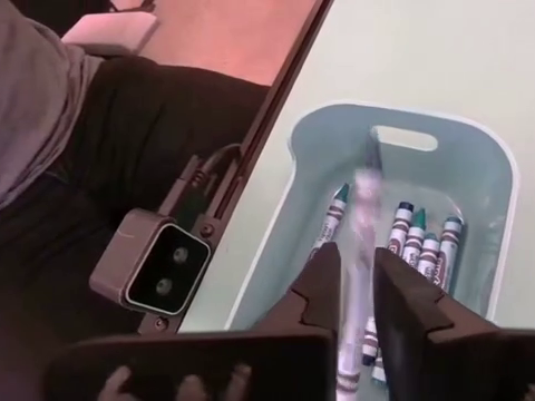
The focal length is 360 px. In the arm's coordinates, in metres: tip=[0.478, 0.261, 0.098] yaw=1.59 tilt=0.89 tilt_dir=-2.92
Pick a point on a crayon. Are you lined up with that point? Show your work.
Crayon: pixel (338, 205)
Going straight down, the gripper lands at: (388, 324)
Error right in the picture ≈ -0.023 m
Error up in the picture ≈ 0.066 m
Picture right, in the arm's axes = (cos(yaw), sin(yaw)) = (cos(1.59), sin(1.59)) = (-0.019, 1.000)
Picture up, in the arm's axes = (-sin(yaw), cos(yaw)) = (-1.000, -0.019)
Move = error right · picture right + error up · picture up = -0.023 · (-0.019, 1.000) + 0.066 · (-1.000, -0.019) = (-0.066, -0.024) m
Goal = tip + move = (0.478, 0.261) + (-0.066, -0.024) = (0.412, 0.237) m
Length of the move = √((-0.066)² + (-0.024)²) = 0.070 m
Lined up (within 0.02 m)? 0.070 ≥ 0.02, so no
